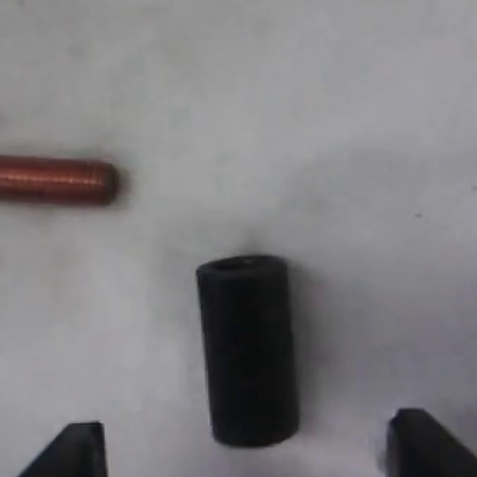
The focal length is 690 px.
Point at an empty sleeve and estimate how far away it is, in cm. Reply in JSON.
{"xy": [248, 350], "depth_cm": 12.6}
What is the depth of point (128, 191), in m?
0.141
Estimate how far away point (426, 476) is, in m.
0.100
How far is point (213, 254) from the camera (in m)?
0.141
